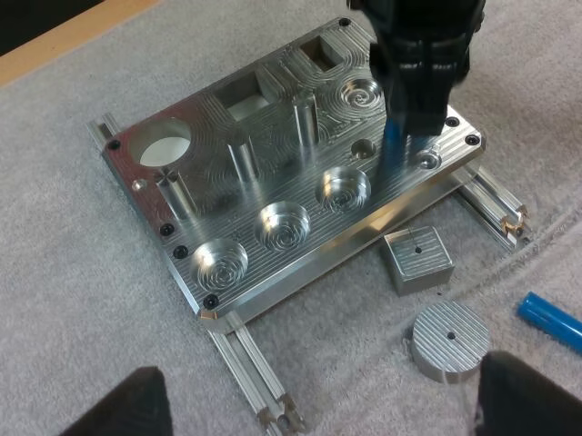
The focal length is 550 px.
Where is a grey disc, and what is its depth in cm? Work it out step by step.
Pixel: (449, 347)
Edge pixels: (446, 381), (454, 302)
Apparent span = sqrt((454 - 446)^2 + (381 - 302)^2) = 79 px
True span ≈ 5.3 cm
Depth = focal length * true span / apparent span = 550 * 5.3 / 79 = 36.9 cm
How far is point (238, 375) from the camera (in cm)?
37.6
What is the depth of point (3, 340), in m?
0.430
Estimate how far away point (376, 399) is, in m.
0.382
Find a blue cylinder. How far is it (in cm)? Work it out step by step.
Pixel: (534, 309)
Edge pixels: (548, 333), (561, 311)
Apparent span = sqrt((561 - 548)^2 + (333 - 311)^2) = 26 px
True span ≈ 1.8 cm
Depth = focal length * true span / apparent span = 550 * 1.8 / 26 = 38.1 cm
